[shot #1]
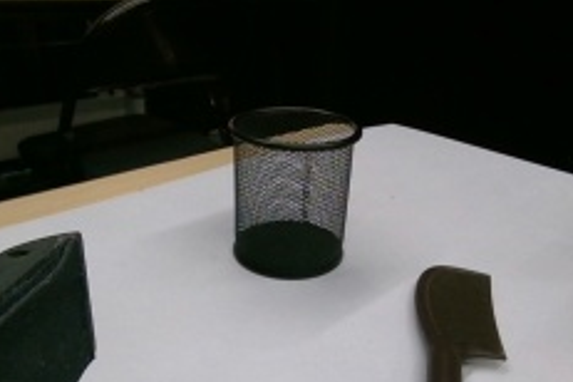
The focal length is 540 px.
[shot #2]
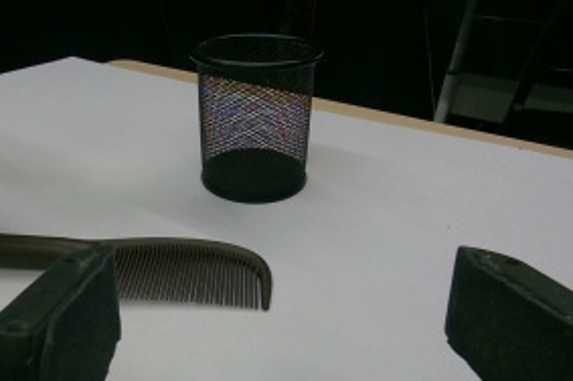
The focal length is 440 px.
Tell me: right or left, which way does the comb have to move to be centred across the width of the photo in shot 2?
Right.
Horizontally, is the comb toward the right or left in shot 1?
Right.
